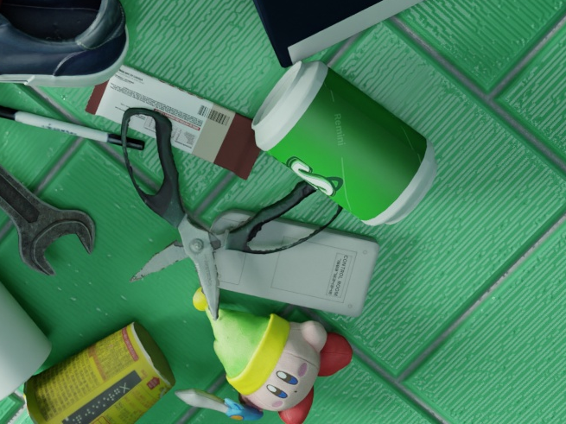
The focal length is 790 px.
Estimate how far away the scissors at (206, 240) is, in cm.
69.3
